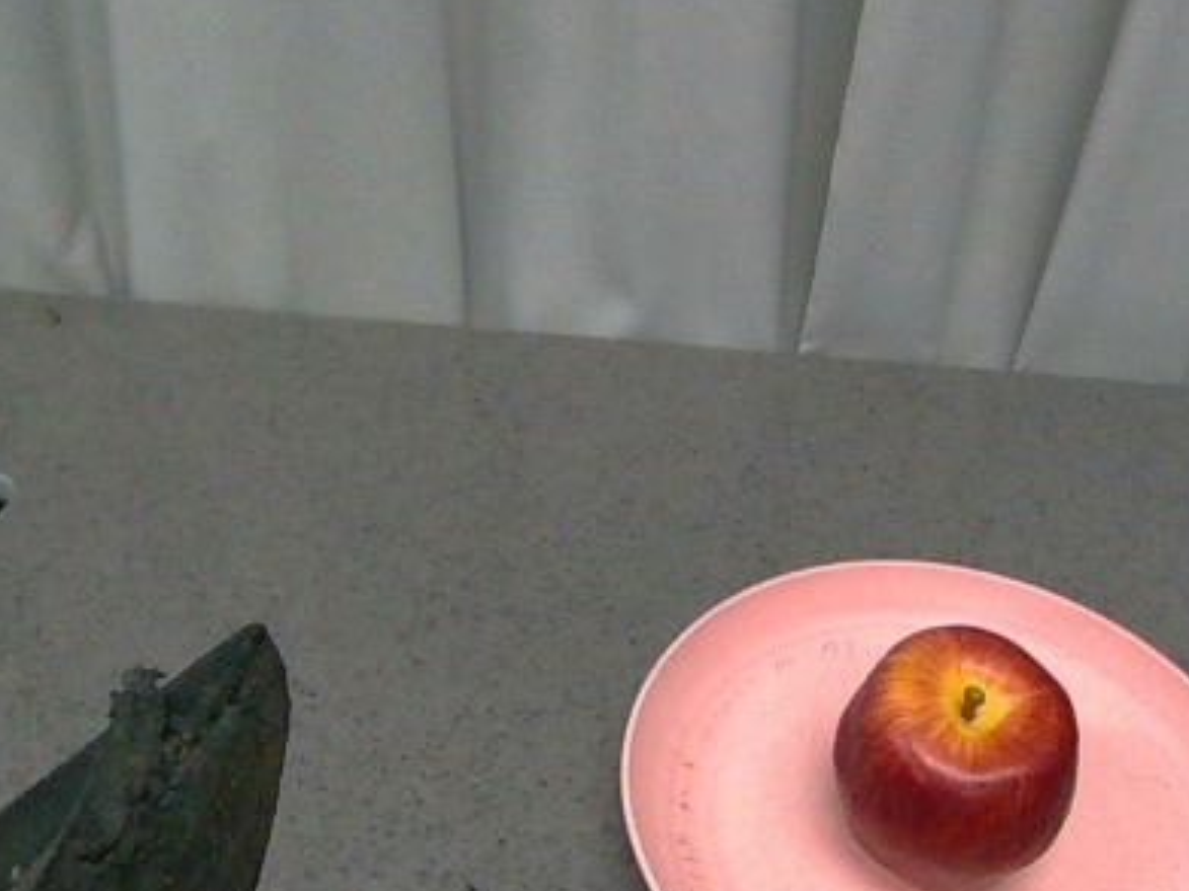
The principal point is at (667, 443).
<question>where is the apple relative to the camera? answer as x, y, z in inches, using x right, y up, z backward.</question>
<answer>(3.5, -3.8, -14.6)</answer>
